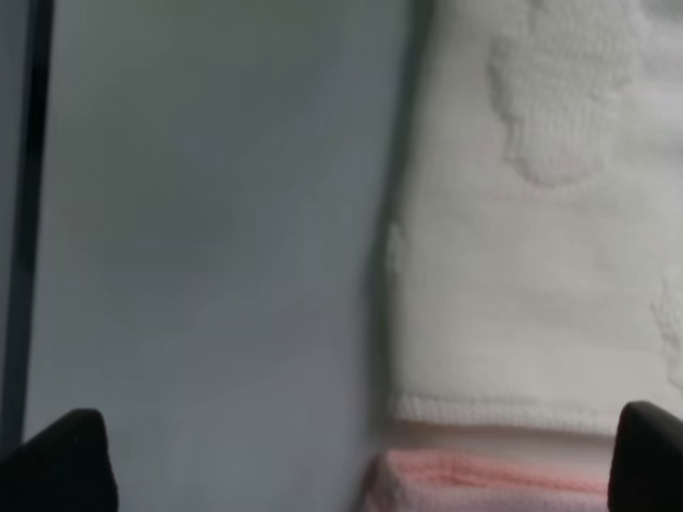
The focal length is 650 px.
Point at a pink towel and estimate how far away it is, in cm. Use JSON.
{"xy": [425, 480], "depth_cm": 14.6}
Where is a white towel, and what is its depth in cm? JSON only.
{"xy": [537, 244], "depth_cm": 14.3}
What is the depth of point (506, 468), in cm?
15.3
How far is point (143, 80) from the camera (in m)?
0.139
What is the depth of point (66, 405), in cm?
15.6
